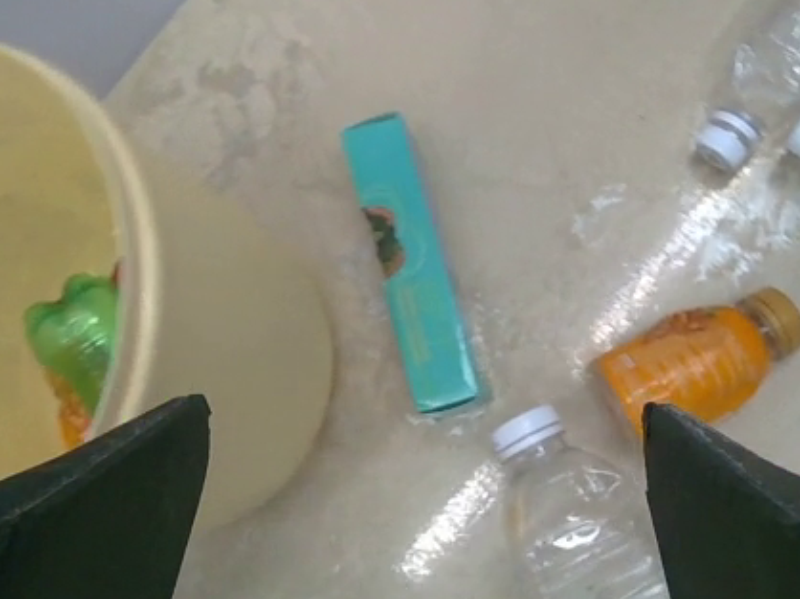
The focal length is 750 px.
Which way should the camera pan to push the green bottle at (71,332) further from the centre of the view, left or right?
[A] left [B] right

B

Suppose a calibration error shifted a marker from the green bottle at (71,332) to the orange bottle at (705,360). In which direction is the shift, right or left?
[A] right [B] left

A

